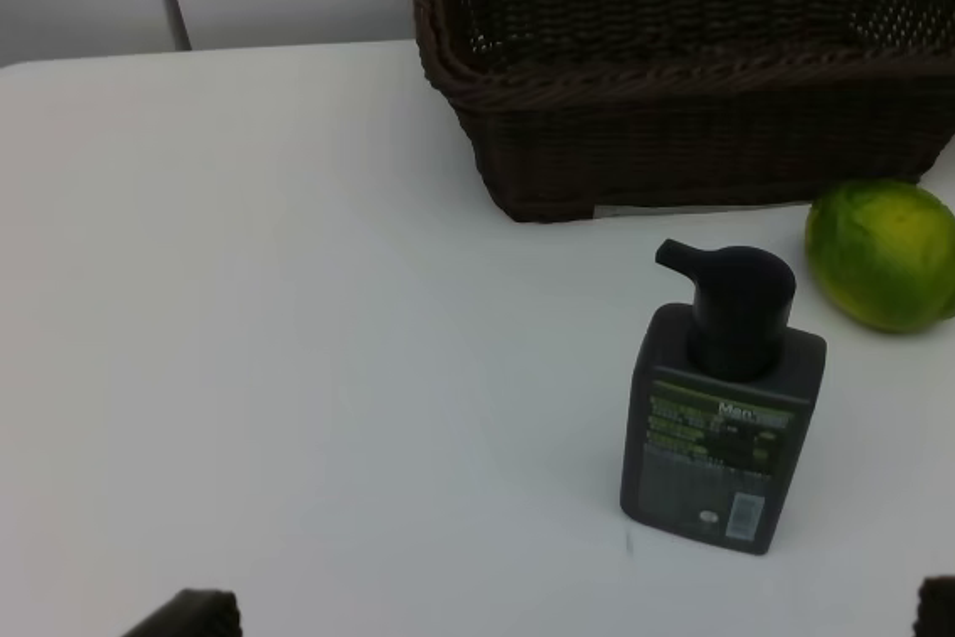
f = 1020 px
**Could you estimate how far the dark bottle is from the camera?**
Maybe 346 mm.

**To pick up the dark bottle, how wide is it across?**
62 mm, roughly.

